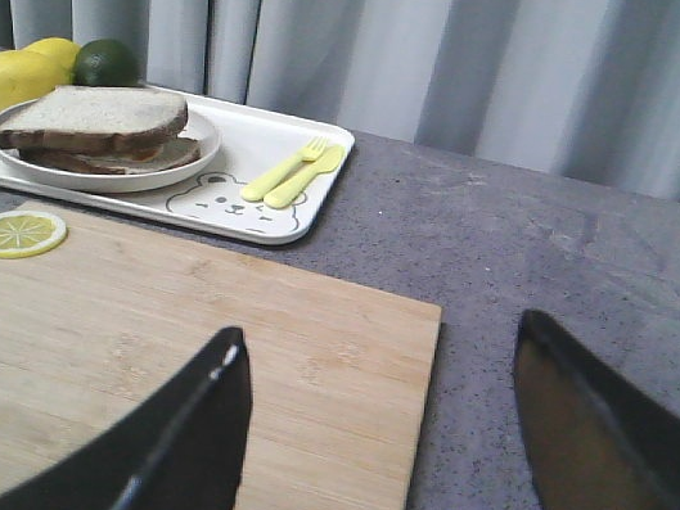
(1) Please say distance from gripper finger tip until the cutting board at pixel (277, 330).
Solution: 29.6 cm
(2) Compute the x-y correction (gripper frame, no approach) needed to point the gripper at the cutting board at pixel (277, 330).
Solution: left 6.7 cm and down 15.1 cm
